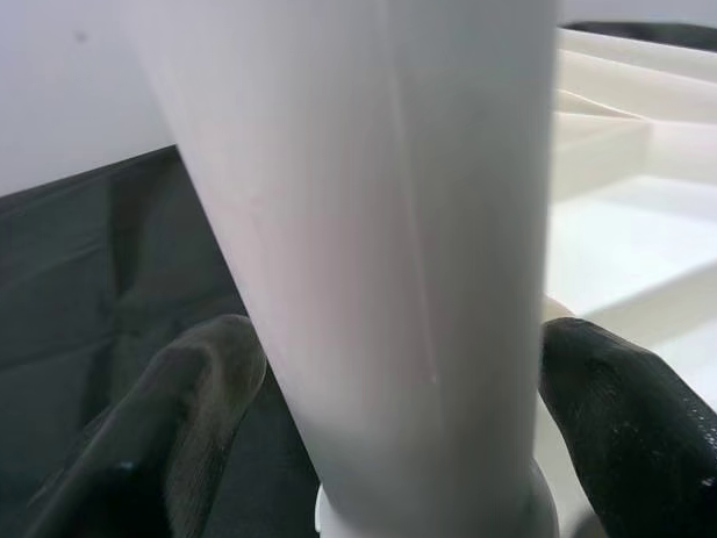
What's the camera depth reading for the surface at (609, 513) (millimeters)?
71

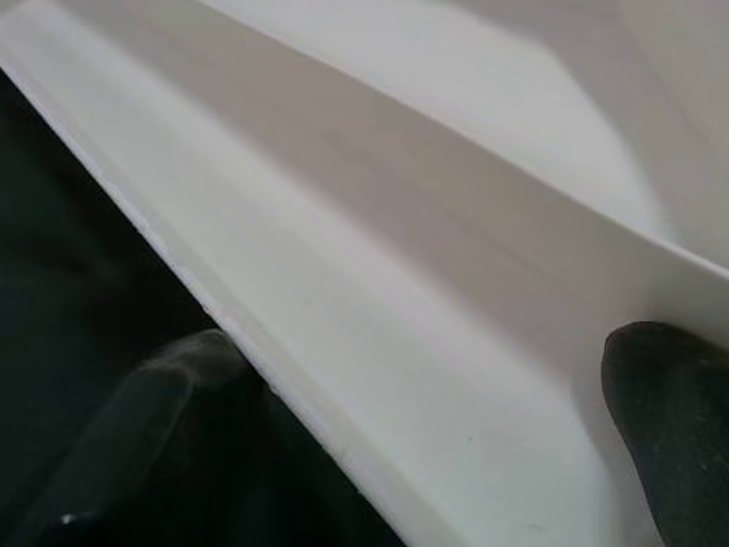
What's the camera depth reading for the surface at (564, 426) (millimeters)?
100

